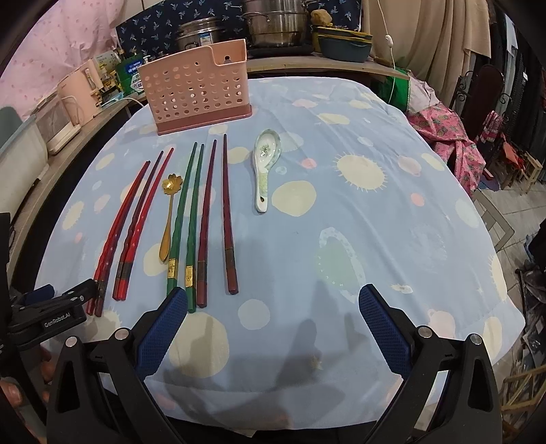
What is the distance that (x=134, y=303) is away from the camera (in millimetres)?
156

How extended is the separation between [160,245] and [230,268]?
83mm

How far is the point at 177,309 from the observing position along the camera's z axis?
9.8cm

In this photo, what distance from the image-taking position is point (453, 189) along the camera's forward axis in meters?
0.213

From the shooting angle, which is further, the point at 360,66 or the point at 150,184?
the point at 360,66

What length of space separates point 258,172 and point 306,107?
0.696 ft

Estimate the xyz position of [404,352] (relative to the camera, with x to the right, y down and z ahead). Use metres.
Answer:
(0.051, 0.048, 0.060)

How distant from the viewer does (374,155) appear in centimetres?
24.9

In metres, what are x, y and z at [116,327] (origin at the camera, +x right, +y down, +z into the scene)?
(-0.149, 0.092, 0.141)

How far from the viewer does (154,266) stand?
0.583ft

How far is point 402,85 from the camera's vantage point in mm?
644

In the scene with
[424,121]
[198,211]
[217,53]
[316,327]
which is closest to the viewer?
[316,327]

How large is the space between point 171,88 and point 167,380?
38.9 centimetres

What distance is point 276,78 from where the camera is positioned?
48.7cm

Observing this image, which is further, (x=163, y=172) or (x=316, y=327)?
(x=163, y=172)

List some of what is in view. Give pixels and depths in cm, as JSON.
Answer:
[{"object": "white spoon", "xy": [264, 164], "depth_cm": 24.3}, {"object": "pink basket", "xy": [198, 92], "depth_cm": 27.7}, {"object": "chopsticks", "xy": [191, 218], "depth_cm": 20.1}]

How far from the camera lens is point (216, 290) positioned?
16.3 cm

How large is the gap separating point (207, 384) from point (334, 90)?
1.870 ft
